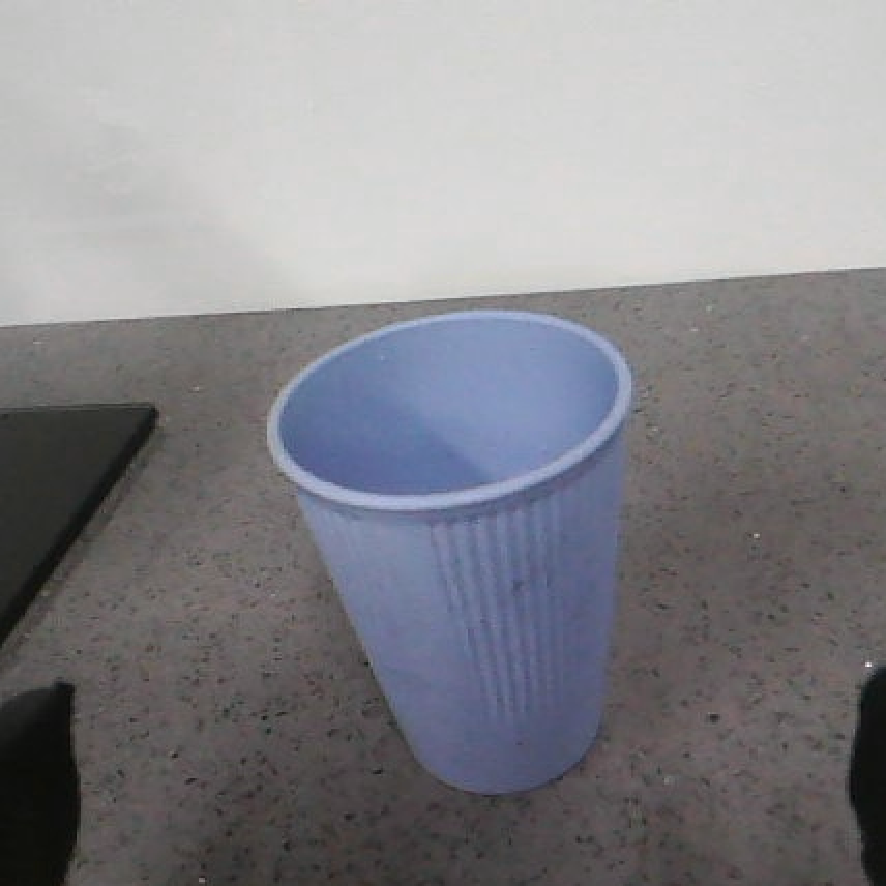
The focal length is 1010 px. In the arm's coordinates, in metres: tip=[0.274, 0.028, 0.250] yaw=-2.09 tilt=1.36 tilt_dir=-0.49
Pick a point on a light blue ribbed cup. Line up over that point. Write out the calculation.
Light blue ribbed cup: at (452, 444)
Going straight down, the gripper lands: below the image
Error right in the image ≈ -0.011 m
Error up in the image ≈ 0.152 m
Image right, in the arm's axes = (cos(yaw), sin(yaw)) = (cos(-2.09), sin(-2.09)) = (-0.496, -0.868)
Image up, in the arm's axes = (-sin(yaw), cos(yaw)) = (0.868, -0.496)
Move = error right × image right + error up × image up = -0.011 × (-0.496, -0.868) + 0.152 × (0.868, -0.496) = (0.137, -0.066) m
New position = tip + move = (0.274, 0.028) + (0.137, -0.066) = (0.411, -0.038) m
Distance to move = √(0.137² + (-0.066)²) = 0.152 m
Lined up to begin with (within 0.02 m)? 0.152 ≥ 0.02, so no
